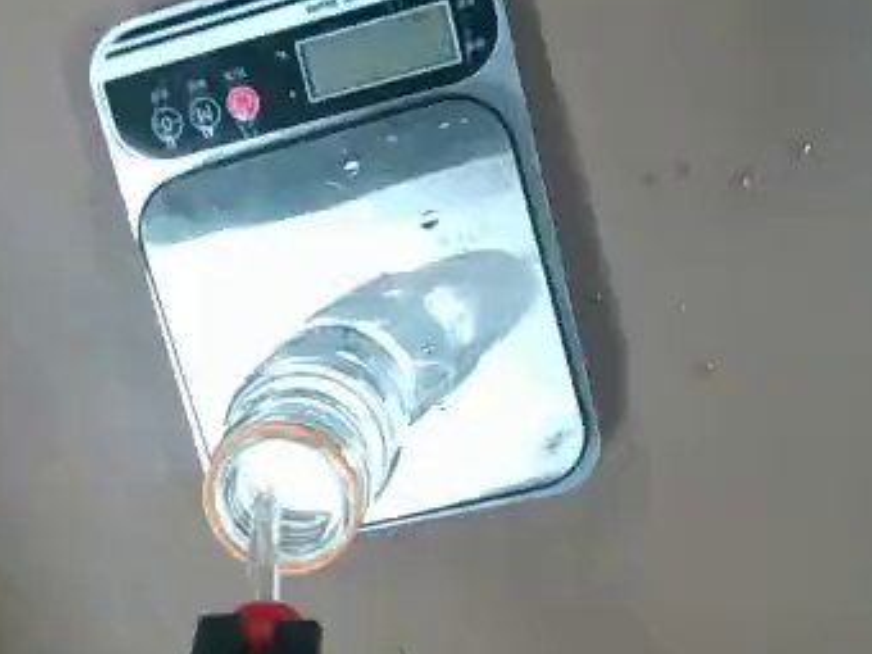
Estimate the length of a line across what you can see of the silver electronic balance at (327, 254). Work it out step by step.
True size: about 14.1 cm
Edges: (155, 301), (544, 195)
Apparent size = sqrt((544 - 155)^2 + (301 - 195)^2) = 403 px
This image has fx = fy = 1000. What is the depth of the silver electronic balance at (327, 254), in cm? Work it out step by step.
Distance from the camera = focal length * true size / apparent size = 1000 * 14.1 / 403 = 35.0 cm
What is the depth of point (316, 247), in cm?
34.4
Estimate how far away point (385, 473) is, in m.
0.285
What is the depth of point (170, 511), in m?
0.411
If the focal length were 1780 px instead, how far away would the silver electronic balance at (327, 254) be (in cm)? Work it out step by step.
Distance from the camera = focal length * true size / apparent size = 1780 * 14.1 / 403 = 62.3 cm
